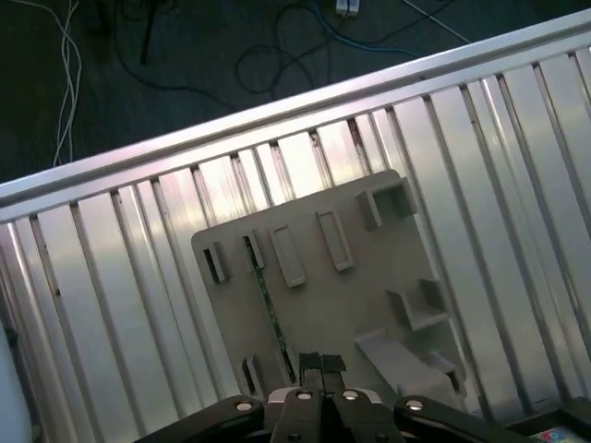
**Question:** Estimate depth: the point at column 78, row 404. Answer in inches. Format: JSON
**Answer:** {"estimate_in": 13.3}

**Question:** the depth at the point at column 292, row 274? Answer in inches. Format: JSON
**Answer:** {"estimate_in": 13.1}

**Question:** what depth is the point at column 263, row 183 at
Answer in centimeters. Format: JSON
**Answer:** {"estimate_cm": 35.4}

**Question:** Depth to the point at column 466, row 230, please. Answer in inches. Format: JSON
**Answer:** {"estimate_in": 14.1}

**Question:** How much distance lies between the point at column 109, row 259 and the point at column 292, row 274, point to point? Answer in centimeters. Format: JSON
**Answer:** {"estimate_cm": 17.5}

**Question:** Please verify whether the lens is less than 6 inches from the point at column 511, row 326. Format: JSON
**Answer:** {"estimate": false}

